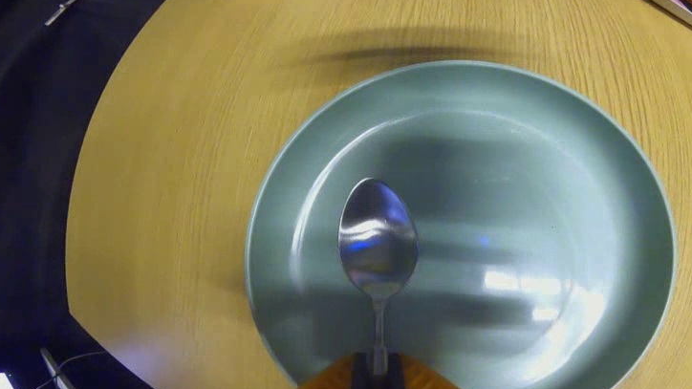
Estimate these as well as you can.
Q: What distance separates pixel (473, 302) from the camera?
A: ~0.137 m.
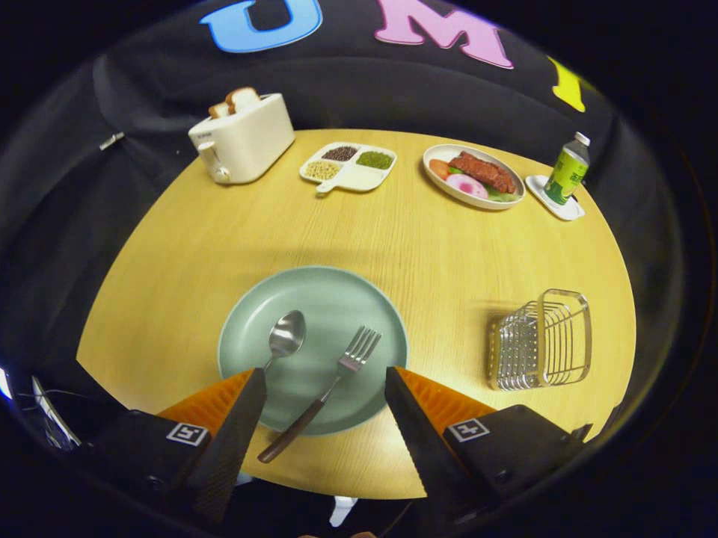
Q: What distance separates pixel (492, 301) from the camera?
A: ~0.279 m.
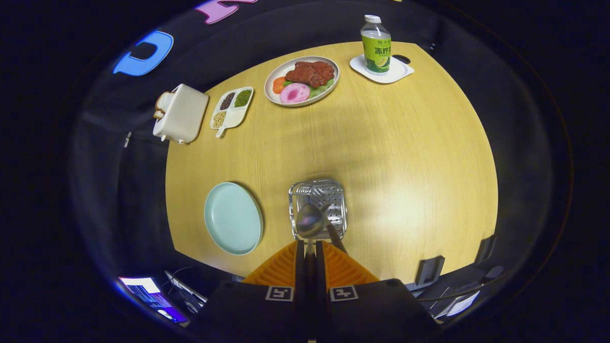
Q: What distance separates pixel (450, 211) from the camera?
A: ~0.217 m.
